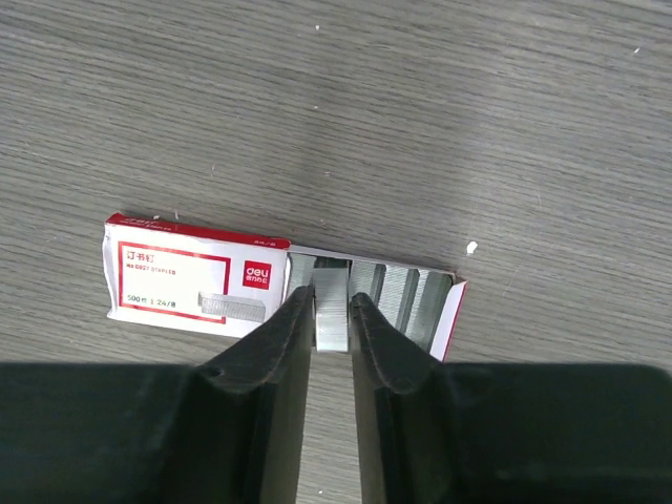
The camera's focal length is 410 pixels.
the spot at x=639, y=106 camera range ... 0.14m
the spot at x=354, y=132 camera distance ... 0.15m
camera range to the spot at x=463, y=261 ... 0.16m
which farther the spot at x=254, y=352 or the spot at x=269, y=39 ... the spot at x=269, y=39
